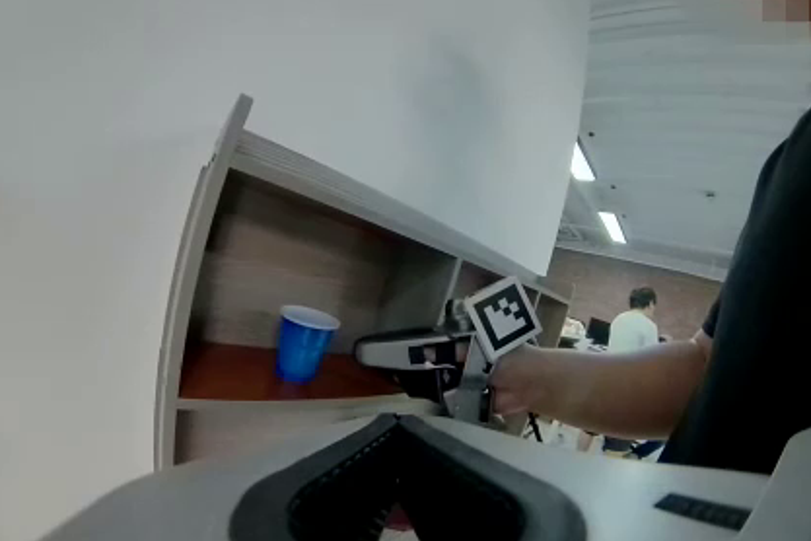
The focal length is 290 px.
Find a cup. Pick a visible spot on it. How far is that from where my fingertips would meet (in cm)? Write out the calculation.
Where the fingertips would meet: pixel (413, 407), depth ≈ 11.0 cm
Cup: pixel (304, 345), depth ≈ 32.4 cm
Ahead = object depth - fingertip depth = 32.4 - 11.0 = 21.4 cm
Right of the fingertips ≈ -11.1 cm
Down from the fingertips ≈ 3.0 cm
Straight-line distance = √(ahead² + right² + down²) = √(21.4² + (-11.1)² + 3.0²) = 24.3 cm
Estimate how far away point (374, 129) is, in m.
0.42
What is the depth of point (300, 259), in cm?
40.3
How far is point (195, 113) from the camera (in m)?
0.28
